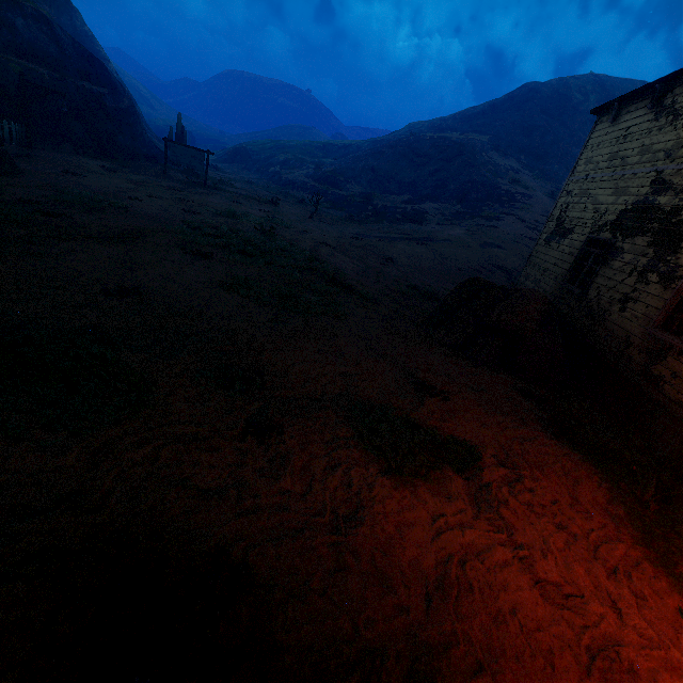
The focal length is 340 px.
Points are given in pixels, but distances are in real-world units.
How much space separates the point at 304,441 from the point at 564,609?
2.93 meters

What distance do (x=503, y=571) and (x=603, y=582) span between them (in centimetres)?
117

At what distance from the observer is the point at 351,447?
422 cm

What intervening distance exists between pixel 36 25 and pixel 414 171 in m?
31.4

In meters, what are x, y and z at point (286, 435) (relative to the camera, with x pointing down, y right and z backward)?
(1.13, -0.66, -4.08)

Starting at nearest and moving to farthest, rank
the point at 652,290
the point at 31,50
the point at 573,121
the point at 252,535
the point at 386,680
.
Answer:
1. the point at 386,680
2. the point at 252,535
3. the point at 652,290
4. the point at 31,50
5. the point at 573,121

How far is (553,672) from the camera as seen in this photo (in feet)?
8.55

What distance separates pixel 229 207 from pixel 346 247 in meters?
5.91

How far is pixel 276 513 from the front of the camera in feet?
10.3

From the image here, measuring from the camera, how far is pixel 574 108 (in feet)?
138

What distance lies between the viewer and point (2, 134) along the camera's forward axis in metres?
16.2

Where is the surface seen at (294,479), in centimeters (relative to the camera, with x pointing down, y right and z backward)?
(144, -50, -356)

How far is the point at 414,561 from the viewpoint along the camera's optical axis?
3123 mm

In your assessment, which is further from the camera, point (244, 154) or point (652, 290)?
point (244, 154)

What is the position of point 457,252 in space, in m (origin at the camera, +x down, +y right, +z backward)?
(-5.24, 6.81, -20.09)

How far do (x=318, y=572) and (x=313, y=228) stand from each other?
18.3 metres

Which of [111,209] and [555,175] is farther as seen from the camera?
[555,175]

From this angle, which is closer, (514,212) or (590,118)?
(514,212)

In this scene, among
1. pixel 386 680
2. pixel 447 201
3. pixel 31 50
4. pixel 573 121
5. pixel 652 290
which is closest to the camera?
pixel 386 680

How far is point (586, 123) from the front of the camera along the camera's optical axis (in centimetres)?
4128

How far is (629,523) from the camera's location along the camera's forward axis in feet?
14.3

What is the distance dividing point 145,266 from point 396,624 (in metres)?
8.02

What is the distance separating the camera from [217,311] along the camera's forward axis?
6.68 m
